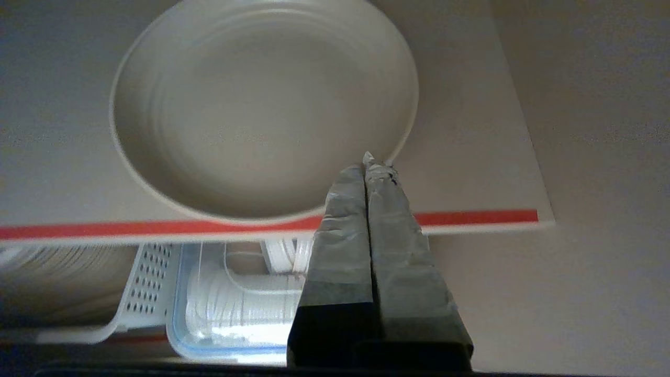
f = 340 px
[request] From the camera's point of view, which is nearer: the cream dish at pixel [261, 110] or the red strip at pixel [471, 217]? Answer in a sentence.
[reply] The red strip is the nearer one.
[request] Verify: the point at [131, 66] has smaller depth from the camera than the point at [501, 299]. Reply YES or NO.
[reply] YES
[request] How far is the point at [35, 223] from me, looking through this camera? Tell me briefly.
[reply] Approximately 221 mm.
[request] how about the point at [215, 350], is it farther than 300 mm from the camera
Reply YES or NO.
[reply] YES
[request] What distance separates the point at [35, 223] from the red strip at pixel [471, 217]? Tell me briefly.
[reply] About 286 mm, straight-line.
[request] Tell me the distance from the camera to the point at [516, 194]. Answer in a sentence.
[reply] I'd say 223 mm.
